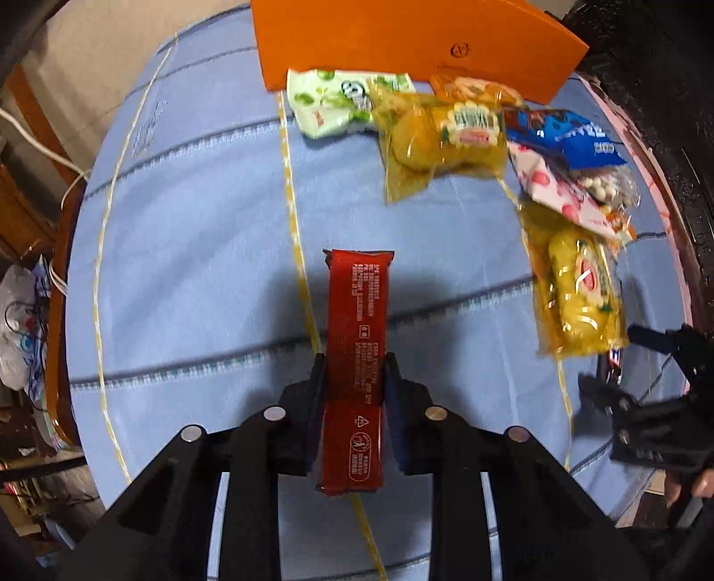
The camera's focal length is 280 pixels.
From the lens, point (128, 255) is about 139 millimetres away.
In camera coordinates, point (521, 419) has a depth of 135 millimetres.
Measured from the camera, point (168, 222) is 146 millimetres away.
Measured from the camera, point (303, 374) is 134 millimetres away.
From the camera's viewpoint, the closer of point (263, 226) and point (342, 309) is point (342, 309).
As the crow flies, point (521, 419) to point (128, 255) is 279 millimetres.
